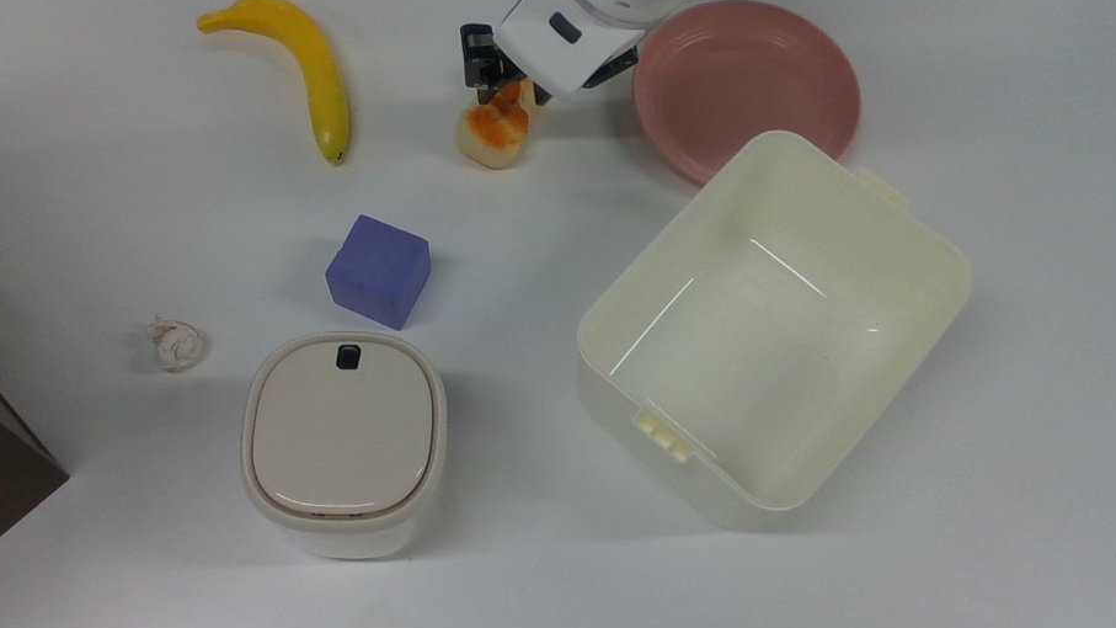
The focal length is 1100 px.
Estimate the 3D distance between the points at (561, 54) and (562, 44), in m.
0.006
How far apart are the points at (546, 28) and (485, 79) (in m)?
0.17
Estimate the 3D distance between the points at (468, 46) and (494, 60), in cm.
6.0
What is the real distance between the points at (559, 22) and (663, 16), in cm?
6.5
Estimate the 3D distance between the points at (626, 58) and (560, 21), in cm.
15.5
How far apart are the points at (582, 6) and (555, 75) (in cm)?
4.6
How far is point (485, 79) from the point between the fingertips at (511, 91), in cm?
5.6
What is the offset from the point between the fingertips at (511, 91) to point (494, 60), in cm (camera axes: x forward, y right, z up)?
-5.5, -1.4, 1.6
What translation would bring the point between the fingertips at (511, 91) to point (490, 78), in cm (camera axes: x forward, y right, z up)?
-5.7, -1.7, 0.2
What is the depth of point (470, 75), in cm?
82.1
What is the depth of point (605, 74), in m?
0.85
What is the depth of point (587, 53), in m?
0.68
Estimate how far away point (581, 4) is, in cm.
67.6
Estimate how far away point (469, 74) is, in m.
0.82
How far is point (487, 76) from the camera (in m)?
0.84
